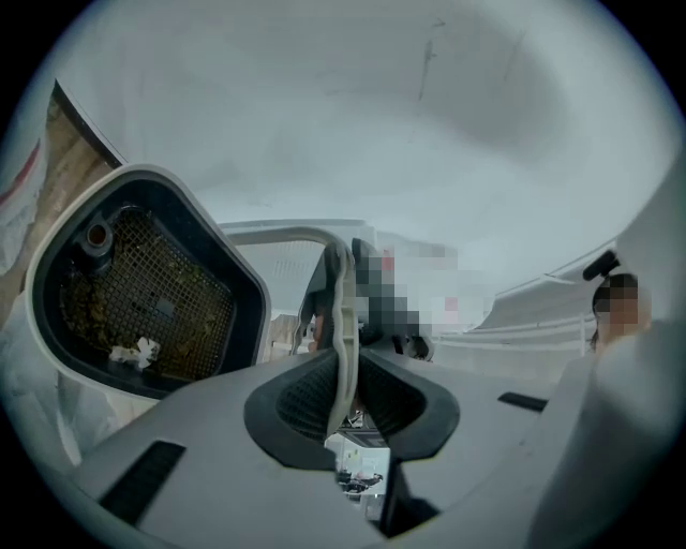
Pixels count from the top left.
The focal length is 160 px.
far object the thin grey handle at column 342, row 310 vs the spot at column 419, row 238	The spot at column 419, row 238
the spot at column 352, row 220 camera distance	48.2 centimeters
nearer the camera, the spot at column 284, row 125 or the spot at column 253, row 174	The spot at column 284, row 125
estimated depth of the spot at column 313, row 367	7.9 centimeters
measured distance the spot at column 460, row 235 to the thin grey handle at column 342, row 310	56.6 centimeters
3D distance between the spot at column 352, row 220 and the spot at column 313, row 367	45.6 centimeters
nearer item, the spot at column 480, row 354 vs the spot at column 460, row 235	The spot at column 460, row 235
